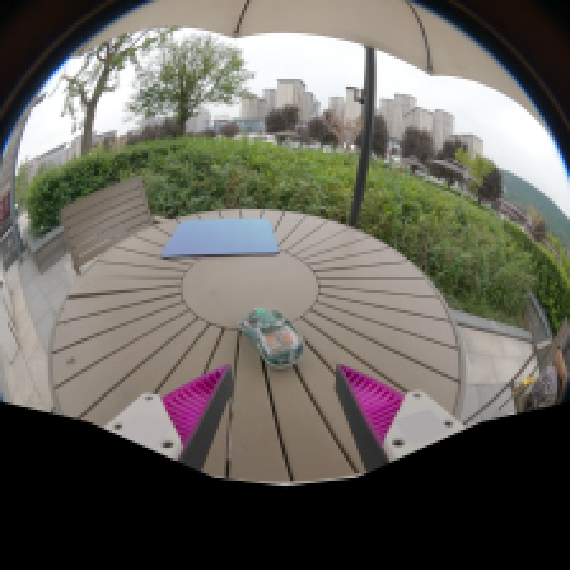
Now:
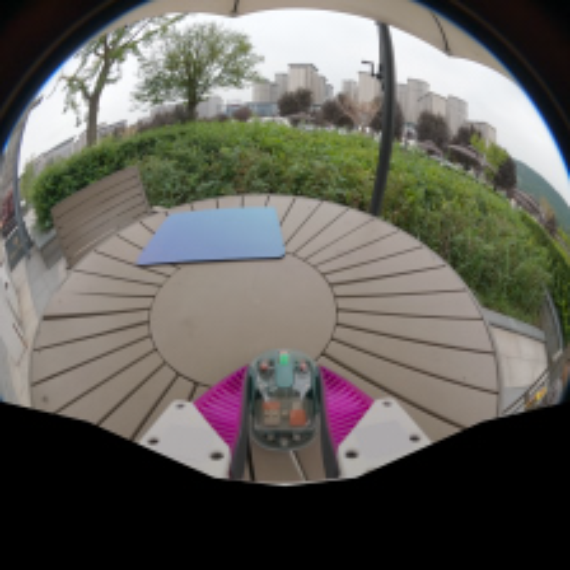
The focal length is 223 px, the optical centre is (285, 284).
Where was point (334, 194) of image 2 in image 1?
[317, 210]
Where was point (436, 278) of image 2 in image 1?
[398, 269]
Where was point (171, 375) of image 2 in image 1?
[204, 325]
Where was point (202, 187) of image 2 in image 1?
[193, 202]
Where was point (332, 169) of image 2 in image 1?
[315, 187]
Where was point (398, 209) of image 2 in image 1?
[377, 224]
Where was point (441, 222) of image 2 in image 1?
[418, 235]
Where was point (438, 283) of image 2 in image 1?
[400, 272]
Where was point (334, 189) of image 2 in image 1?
[317, 206]
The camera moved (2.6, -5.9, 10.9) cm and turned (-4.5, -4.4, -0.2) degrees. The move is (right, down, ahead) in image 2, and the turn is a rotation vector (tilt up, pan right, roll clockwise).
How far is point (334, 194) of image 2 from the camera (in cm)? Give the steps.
Match in image 1: (317, 210)
Lens distortion: too large to triangulate
Depth ≈ 142.3 cm
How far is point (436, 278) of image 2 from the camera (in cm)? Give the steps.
Match in image 1: (398, 269)
Lens distortion: too large to triangulate
Depth ≈ 33.3 cm
